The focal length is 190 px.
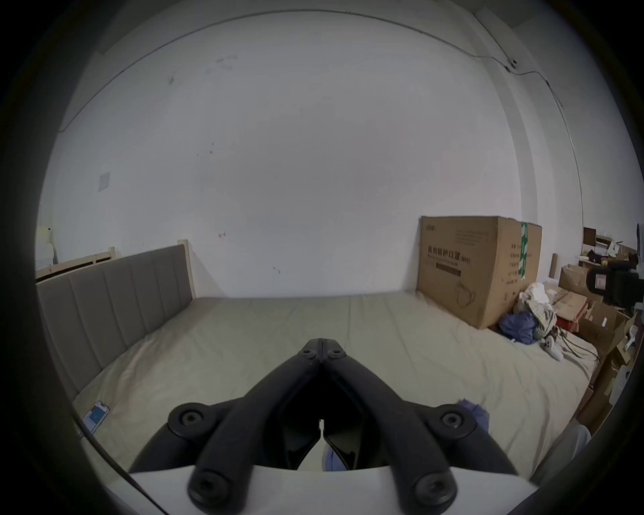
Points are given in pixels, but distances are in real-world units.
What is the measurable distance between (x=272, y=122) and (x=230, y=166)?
375mm

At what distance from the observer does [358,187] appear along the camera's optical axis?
107.2 cm

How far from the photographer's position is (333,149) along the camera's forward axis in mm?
1019

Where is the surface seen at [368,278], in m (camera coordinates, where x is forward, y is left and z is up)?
(1.174, -0.289, -0.130)

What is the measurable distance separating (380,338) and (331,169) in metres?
0.927

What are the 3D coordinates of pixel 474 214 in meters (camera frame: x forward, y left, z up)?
(1.165, -1.198, 0.346)

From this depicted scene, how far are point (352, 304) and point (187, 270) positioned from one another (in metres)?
1.025

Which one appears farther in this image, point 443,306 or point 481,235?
point 443,306

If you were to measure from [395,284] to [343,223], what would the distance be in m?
0.535

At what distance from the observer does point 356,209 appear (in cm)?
109.3

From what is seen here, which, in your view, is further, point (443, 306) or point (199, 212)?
point (199, 212)

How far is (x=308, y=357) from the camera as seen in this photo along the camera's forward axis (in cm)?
8.5

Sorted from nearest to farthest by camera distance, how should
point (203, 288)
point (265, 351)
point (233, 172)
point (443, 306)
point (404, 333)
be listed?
point (265, 351) < point (404, 333) < point (443, 306) < point (233, 172) < point (203, 288)

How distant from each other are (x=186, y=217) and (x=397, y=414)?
4.424ft

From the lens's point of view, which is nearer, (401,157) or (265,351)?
(265,351)

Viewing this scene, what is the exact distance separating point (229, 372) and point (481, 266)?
3.403ft

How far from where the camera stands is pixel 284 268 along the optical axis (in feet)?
3.666

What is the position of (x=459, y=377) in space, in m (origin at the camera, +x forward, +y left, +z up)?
(0.392, -0.404, -0.353)

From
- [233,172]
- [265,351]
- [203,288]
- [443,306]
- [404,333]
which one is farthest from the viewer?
[203,288]

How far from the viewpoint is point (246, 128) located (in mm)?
946

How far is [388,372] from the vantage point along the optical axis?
0.479 m

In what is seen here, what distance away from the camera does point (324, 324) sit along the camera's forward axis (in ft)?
2.613

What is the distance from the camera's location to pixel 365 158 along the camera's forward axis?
3.419ft
